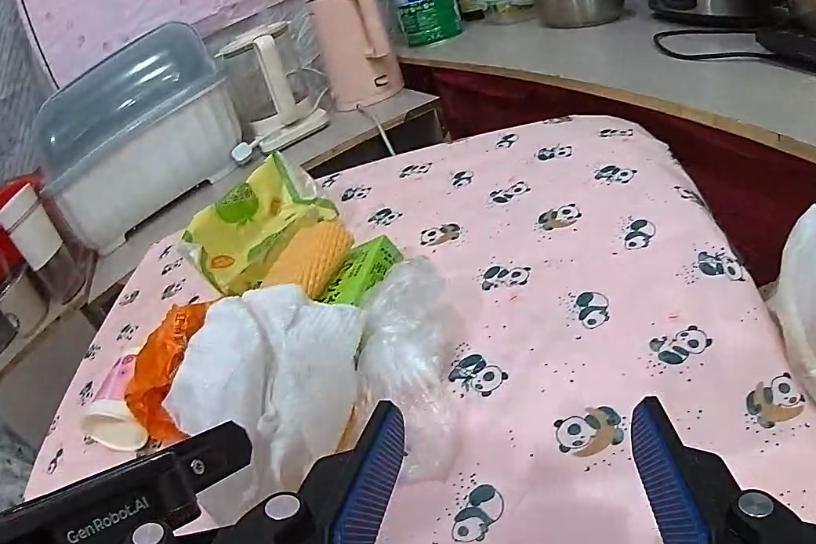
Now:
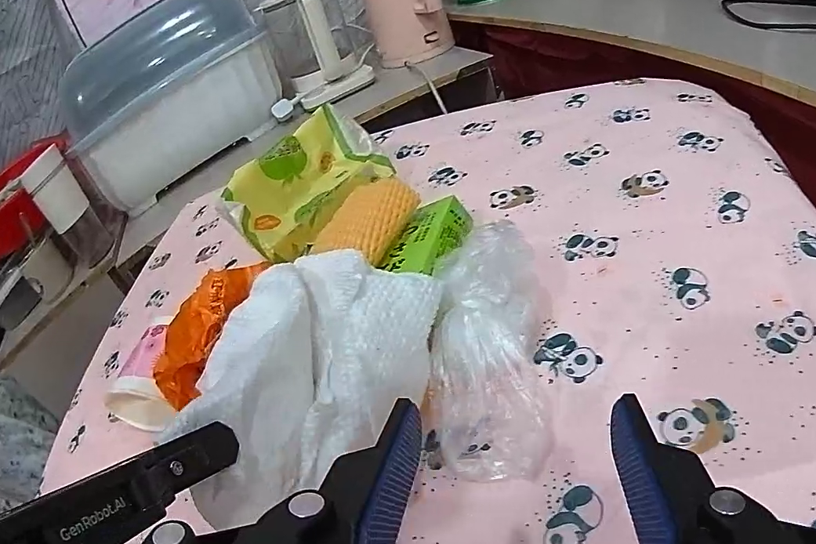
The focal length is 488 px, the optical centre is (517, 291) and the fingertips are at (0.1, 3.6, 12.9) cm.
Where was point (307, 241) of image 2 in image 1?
[258, 277]
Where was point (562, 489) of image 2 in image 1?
[468, 488]
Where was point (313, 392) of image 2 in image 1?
[259, 408]
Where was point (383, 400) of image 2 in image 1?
[313, 412]
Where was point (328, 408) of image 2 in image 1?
[271, 422]
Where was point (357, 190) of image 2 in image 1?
[300, 231]
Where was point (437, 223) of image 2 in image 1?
[369, 259]
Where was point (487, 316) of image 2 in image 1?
[403, 340]
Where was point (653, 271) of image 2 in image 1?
[559, 296]
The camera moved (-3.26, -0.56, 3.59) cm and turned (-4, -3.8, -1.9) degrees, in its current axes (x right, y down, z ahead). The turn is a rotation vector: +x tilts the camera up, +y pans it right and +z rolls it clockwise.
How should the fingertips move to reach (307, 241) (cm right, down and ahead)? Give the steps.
Same point in image 1: (258, 277)
Lens distortion: too large to triangulate
Depth by eye ≈ 33.3 cm
Right of the camera ≈ -15.4 cm
Down from the camera ≈ -3.7 cm
From the fingertips = (right, down, depth) - fingertips = (-15.4, -3.7, 33.3) - (0.1, 3.6, 12.9) = (-15.5, -7.3, 20.4) cm
Would closing now pinch that exact spot? no
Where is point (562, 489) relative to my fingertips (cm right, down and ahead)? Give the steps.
Same point in image 1: (468, 488)
Lens distortion: too large to triangulate
Depth by eye ≈ 20.6 cm
Right of the camera ≈ 2.0 cm
Down from the camera ≈ 8.9 cm
From the fingertips = (right, down, depth) - fingertips = (2.0, 8.9, 20.6) - (0.1, 3.6, 12.9) = (1.9, 5.3, 7.7) cm
Would closing now pinch that exact spot? no
